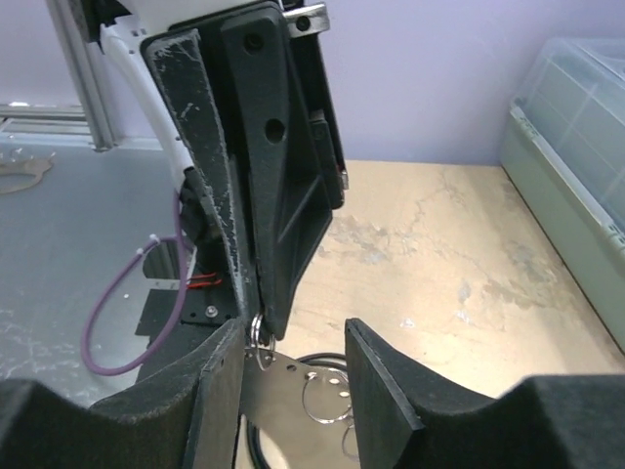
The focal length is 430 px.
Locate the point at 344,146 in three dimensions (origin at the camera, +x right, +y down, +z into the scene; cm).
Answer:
(5.5, -15.5, 75.2)

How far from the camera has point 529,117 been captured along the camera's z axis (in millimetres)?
643

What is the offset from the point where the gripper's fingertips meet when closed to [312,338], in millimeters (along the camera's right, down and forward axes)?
(5, 90, 332)

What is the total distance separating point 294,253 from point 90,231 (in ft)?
1.61

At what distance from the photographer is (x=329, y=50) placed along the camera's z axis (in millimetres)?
643

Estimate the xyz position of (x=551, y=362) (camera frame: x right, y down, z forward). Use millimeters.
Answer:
(264, 141, 471)

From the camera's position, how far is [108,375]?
42.5 cm

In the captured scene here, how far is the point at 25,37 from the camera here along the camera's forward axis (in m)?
0.74

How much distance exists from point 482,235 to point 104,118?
0.63m

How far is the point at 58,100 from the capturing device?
0.81m

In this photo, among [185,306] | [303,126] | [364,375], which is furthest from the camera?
[185,306]

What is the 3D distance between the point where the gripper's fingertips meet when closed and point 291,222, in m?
0.05

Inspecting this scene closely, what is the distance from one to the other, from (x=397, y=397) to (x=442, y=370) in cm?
42.1

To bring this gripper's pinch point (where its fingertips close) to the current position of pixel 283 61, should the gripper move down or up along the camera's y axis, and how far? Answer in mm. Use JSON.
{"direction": "up", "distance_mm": 93}

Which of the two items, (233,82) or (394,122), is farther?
(394,122)

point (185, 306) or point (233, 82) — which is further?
point (185, 306)

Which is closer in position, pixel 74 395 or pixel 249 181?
pixel 249 181

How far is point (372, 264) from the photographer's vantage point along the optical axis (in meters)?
0.57

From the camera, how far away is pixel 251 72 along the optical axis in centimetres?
16.0

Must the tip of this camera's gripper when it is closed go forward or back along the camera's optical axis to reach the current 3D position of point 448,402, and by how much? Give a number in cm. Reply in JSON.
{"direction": "back", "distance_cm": 7.8}

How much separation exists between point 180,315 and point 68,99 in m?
0.58

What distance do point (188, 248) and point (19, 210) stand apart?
273mm

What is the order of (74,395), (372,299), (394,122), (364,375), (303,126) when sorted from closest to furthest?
1. (364,375)
2. (303,126)
3. (74,395)
4. (372,299)
5. (394,122)

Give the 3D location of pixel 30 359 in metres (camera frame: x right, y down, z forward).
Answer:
(-0.299, 0.132, 0.435)

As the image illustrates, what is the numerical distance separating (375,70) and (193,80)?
55.7cm

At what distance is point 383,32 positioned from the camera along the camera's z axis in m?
0.63

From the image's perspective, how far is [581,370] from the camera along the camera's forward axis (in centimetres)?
46.4
